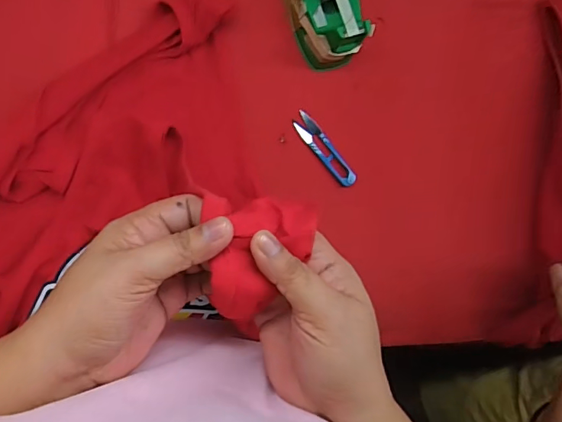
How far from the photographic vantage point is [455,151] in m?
0.59

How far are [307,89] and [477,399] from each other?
1.951ft

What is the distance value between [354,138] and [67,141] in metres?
0.33

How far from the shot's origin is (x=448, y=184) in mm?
597

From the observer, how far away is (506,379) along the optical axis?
0.80 meters

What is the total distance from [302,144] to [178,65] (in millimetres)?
170

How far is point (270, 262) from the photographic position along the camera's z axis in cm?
27.4

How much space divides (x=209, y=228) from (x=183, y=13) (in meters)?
0.34

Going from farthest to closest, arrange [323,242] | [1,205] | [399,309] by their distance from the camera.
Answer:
[399,309] → [1,205] → [323,242]

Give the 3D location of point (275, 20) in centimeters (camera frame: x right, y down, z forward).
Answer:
(-1.0, -21.5, 55.1)

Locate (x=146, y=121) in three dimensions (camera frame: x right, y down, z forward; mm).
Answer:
(-143, -94, 484)

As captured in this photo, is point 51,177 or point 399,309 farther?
point 399,309

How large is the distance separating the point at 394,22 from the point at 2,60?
0.47 m

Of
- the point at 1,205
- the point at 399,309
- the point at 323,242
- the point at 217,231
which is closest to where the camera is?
the point at 217,231

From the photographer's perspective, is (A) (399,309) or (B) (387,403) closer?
(B) (387,403)

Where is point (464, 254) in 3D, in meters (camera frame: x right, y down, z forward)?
(0.221, 0.055, 0.605)

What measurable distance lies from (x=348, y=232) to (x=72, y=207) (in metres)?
0.32

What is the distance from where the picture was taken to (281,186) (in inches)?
21.80

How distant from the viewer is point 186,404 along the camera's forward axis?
26.2 centimetres

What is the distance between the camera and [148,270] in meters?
0.25

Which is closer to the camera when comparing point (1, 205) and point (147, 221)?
point (147, 221)

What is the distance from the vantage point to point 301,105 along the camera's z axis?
570mm

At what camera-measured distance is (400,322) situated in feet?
1.96
